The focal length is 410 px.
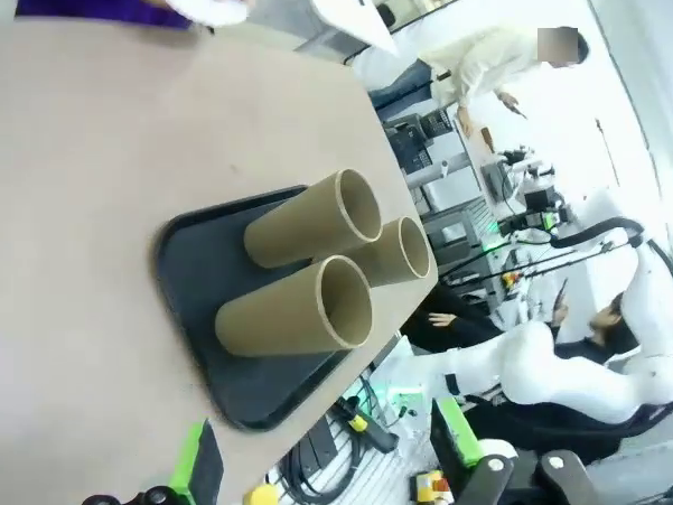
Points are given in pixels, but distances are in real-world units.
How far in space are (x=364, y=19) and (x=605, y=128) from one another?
2.507 meters

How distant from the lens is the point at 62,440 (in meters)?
0.253

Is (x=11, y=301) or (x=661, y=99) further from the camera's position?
(x=661, y=99)

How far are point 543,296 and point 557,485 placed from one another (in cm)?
276.1

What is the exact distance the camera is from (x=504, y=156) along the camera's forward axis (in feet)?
8.070

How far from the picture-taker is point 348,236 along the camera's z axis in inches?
17.05

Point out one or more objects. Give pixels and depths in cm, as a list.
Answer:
- cups [297,309]: 35.0 cm
- tray [184,314]: 39.0 cm

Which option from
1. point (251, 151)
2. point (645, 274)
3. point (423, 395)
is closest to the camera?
point (251, 151)

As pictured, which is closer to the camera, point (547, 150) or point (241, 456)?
point (241, 456)

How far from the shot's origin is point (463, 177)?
2.991 meters

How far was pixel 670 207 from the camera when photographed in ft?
8.335

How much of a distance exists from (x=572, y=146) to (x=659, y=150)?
0.836 m

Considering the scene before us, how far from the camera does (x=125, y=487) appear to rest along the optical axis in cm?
28.6

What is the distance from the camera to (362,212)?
474 mm

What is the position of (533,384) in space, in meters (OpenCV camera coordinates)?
(0.396, 0.262, 0.717)

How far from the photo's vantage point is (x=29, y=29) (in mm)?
283

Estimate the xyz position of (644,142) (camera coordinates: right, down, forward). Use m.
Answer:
(2.454, -0.892, 2.485)

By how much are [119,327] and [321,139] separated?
48.3 centimetres
